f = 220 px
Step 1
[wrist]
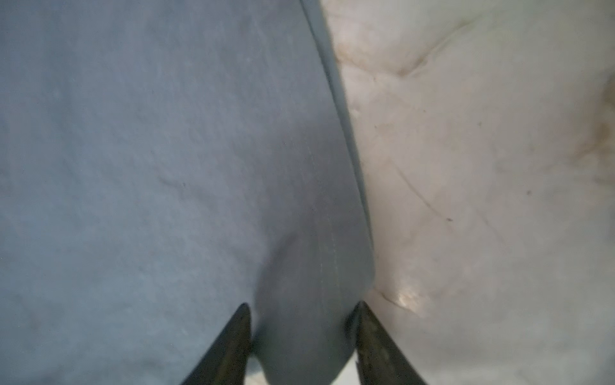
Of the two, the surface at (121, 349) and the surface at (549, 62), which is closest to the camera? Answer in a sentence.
The surface at (549, 62) is in front.
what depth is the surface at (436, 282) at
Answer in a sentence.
The surface at (436, 282) sits about 8.9 centimeters away.
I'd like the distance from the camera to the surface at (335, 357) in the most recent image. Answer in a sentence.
I'd estimate 9.5 centimeters.
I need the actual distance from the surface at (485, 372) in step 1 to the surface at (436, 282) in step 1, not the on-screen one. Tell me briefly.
Roughly 3.9 centimeters in a straight line.
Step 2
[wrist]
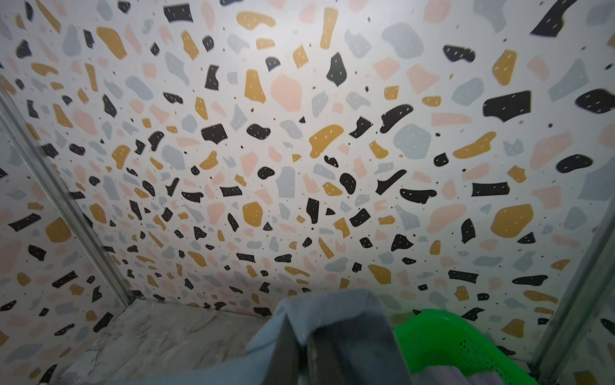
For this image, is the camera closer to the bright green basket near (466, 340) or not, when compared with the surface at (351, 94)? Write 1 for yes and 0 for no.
0
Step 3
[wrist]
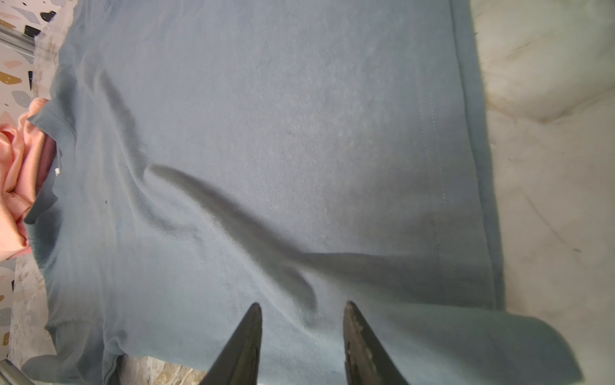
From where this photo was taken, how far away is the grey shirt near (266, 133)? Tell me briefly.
Roughly 17.9 centimeters.
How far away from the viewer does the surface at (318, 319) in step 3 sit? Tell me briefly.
Close to 14.5 centimeters.
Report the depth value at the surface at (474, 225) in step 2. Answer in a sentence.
It's about 39.1 centimeters away.
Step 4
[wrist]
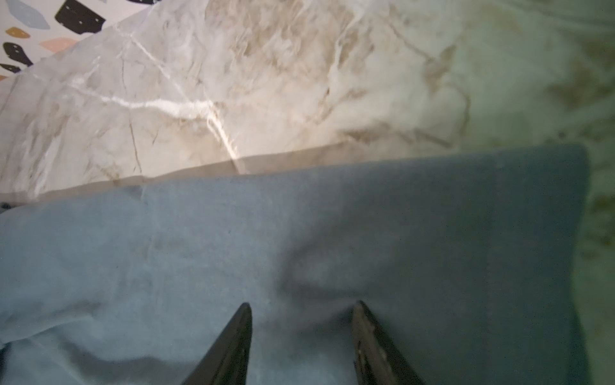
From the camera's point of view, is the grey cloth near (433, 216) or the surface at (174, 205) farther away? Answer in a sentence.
The surface at (174, 205) is the more distant one.
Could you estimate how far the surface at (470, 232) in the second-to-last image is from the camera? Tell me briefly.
Depth: 11.5 centimeters.
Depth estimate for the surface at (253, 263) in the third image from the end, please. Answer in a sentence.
I'd estimate 57.7 centimeters.
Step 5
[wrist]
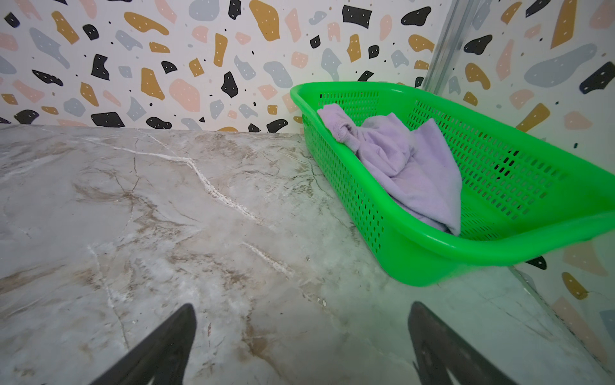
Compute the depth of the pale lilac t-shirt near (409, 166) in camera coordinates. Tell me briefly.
30.5 centimeters or so.
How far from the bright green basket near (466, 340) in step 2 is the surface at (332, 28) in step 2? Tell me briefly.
Roughly 61.0 centimeters.
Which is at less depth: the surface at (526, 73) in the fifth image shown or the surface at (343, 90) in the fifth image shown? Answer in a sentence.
The surface at (526, 73) in the fifth image shown is closest.
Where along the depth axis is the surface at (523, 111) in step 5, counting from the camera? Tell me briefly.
Somewhere near 29.3 centimeters.
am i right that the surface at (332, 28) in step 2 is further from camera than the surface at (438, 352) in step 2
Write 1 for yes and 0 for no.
0
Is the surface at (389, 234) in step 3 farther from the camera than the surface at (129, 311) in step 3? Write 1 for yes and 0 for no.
0
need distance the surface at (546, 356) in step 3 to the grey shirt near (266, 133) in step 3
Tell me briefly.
Just about 19.9 centimeters.
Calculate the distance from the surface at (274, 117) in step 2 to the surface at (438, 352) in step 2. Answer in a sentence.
I get 60.0 centimeters.
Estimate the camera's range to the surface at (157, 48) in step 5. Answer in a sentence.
Its depth is about 38.6 centimeters.
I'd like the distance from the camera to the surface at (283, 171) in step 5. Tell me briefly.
About 34.9 centimeters.
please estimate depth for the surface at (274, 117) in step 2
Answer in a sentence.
Its depth is about 40.1 centimeters.
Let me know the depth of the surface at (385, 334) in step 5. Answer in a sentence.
Its depth is about 17.9 centimeters.
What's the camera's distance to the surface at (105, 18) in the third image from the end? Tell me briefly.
Close to 34.8 centimeters.
